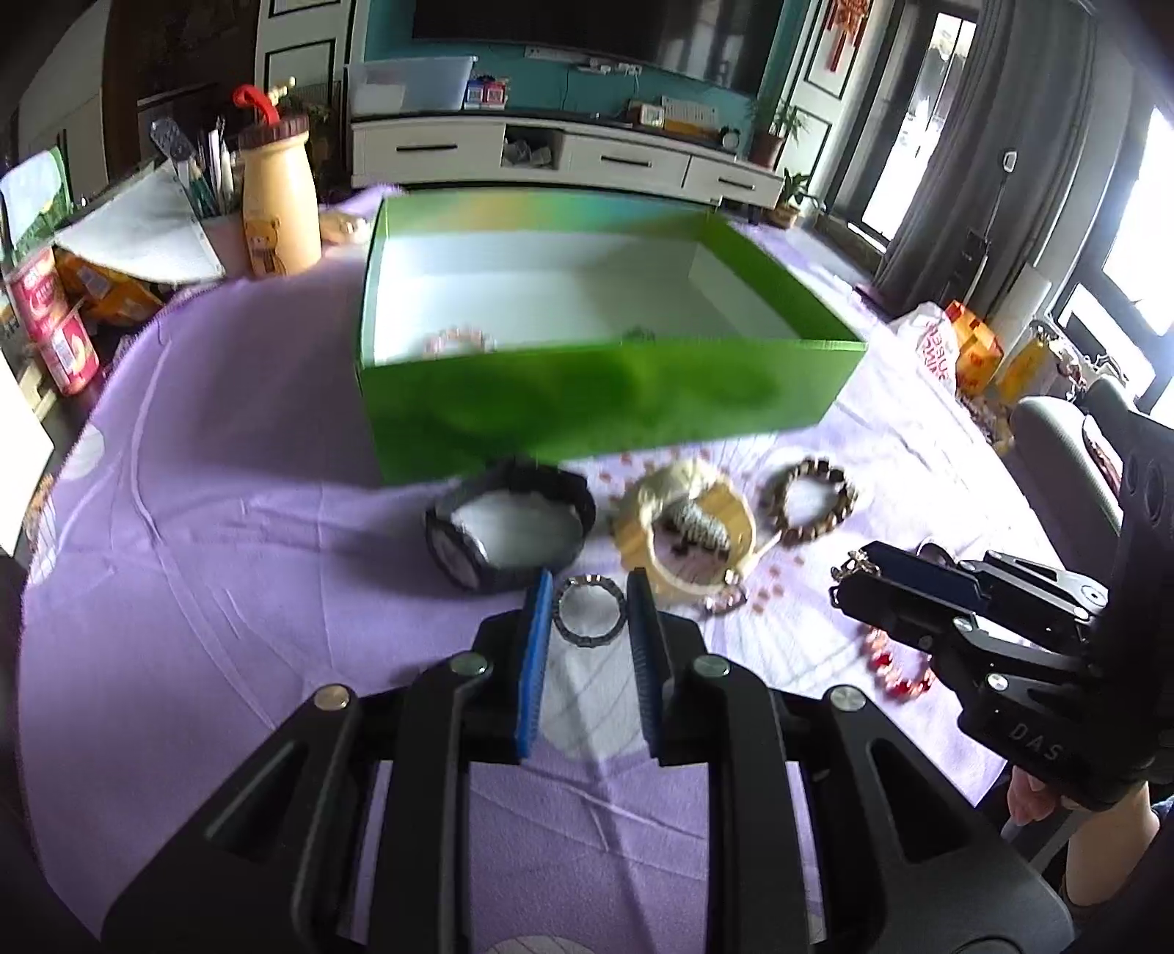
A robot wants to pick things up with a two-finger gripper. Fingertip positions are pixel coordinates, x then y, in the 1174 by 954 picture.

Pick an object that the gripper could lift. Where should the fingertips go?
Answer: [[637, 473], [742, 630]]

